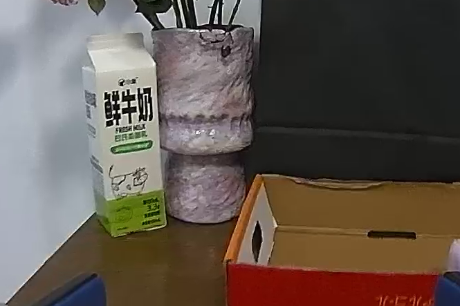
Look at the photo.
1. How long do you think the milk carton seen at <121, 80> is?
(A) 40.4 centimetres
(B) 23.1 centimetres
B
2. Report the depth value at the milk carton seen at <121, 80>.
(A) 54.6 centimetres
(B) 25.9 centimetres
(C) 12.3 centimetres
A
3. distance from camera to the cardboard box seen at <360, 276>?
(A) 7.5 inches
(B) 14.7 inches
B
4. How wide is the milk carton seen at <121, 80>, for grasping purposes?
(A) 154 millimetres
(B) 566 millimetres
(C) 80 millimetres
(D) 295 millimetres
C
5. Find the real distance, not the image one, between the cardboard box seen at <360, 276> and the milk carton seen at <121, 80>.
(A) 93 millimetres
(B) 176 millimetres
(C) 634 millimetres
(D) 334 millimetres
D
